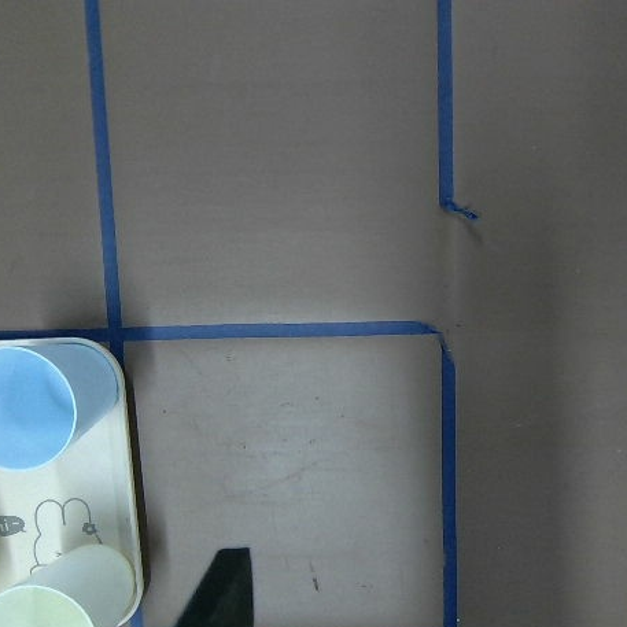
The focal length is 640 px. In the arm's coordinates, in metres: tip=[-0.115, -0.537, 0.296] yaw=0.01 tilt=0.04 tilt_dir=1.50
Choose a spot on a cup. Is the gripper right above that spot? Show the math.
Cup: at (32, 398)
Going straight down, the gripper lands at: (421, 380)
Offset right in the picture ~ -0.275 m
Offset up in the picture ~ -0.004 m
Picture right, in the arm's axes = (cos(yaw), sin(yaw)) = (cos(0.01), sin(0.01)) = (1.000, 0.010)
Picture up, in the arm's axes = (-sin(yaw), cos(yaw)) = (-0.010, 1.000)
Move = offset right * picture right + offset up * picture up = -0.275 * (1.000, 0.010) + (-0.004) * (-0.010, 1.000) = (-0.275, -0.007) m
Goal = tip + move = (-0.115, -0.537) + (-0.275, -0.007) = (-0.390, -0.544) m
Length of the move = sqrt((-0.275)**2 + (-0.007)**2) = 0.275 m
Lined up (within 0.02 m)? 0.275 >= 0.02, so no
